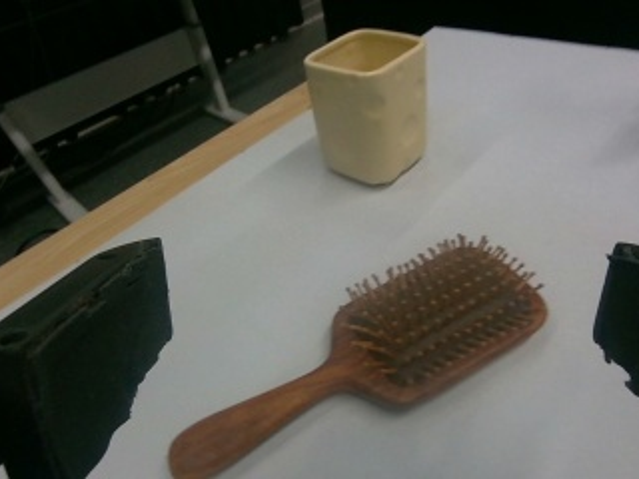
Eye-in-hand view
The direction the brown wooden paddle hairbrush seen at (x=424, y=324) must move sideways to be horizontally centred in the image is left.
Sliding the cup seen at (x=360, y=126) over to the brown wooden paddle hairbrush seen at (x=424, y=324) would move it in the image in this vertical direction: down.
